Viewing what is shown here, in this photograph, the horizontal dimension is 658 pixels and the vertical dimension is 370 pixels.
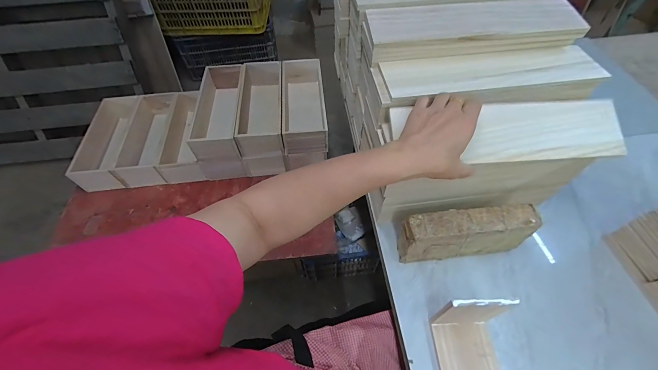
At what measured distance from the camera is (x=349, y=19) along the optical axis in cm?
57.4

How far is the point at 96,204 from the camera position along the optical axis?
881 mm

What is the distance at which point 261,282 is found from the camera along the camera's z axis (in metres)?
1.124

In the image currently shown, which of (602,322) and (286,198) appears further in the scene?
(602,322)

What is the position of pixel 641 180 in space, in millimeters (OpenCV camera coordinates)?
(669, -10, 613)

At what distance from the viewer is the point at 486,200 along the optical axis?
20.75 inches

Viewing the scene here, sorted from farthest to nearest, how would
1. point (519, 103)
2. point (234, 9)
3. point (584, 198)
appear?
point (234, 9)
point (584, 198)
point (519, 103)

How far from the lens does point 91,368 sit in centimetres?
12.4

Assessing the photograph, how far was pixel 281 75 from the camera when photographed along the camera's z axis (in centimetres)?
92.9

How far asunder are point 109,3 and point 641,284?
187.3 centimetres

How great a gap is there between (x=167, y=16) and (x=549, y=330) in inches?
80.08

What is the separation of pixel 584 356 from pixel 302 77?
96.9 cm

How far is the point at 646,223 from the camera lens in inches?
18.09

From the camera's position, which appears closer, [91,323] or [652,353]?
[91,323]

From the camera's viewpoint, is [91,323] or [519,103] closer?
[91,323]

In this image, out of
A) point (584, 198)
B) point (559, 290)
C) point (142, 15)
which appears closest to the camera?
point (559, 290)

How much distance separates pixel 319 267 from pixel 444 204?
63.1cm

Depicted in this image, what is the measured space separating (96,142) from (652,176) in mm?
1510

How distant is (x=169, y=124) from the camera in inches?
38.07

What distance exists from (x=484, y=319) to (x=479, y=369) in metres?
0.071

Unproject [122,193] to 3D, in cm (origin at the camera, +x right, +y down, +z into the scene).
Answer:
(-64.1, 2.5, 88.7)

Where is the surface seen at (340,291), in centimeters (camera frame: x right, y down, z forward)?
(4.5, 42.8, 115.2)

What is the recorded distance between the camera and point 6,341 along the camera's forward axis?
110 mm
